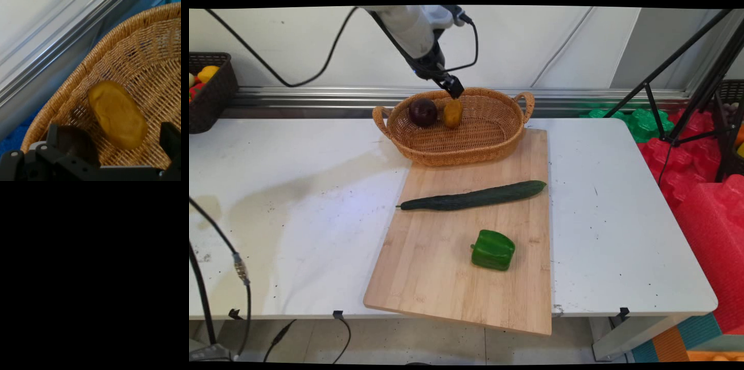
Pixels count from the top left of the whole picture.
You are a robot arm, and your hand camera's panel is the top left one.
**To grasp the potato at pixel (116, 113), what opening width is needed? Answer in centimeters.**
5.0 cm.

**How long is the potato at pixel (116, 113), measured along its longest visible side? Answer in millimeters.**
90 mm.

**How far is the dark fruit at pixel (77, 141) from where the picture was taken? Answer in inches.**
10.3 in.

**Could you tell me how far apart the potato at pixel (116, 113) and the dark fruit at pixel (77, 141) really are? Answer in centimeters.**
5.7 cm.

